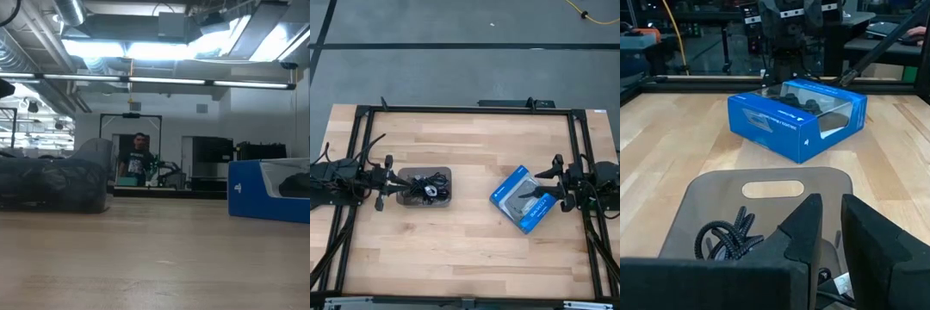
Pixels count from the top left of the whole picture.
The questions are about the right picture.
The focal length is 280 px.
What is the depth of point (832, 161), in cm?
43.6
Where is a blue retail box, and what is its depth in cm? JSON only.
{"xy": [797, 120], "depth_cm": 41.0}
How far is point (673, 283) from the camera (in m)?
0.04
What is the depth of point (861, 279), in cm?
7.8
